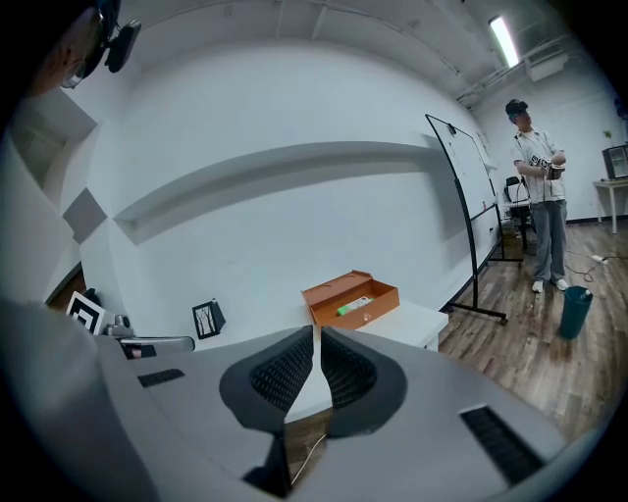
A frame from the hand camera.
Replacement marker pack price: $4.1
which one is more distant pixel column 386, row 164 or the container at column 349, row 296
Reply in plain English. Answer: My answer is pixel column 386, row 164.
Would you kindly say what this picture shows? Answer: It shows a wide-angle view from a gripper in a white room, with furniture and a standing person in view.
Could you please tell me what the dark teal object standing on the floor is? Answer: It looks like a bin or bucket.
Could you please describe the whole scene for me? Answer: The photo shows a white-walled room with a wood-look floor, seen through a wide-angle camera with the gripper's jaws in the foreground. An open orange-brown box with a green item inside sits on a white surface near the middle. On the right, a person in a cap stands near a whiteboard on a stand and a dark teal bin.
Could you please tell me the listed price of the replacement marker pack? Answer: It is $4.1.
